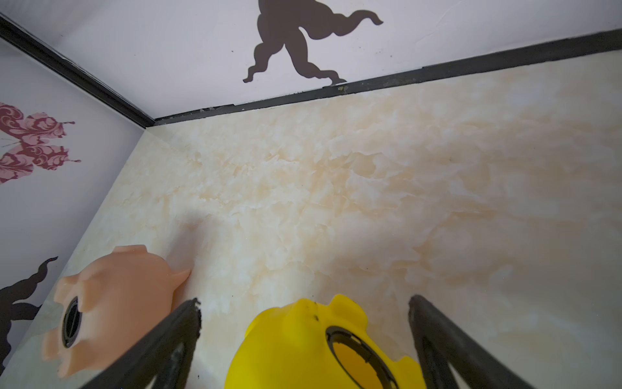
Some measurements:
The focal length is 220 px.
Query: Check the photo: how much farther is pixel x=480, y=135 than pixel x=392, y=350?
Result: 3.2cm
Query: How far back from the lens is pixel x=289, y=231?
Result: 25.5cm
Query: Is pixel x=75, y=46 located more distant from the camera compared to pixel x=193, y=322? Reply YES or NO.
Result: YES
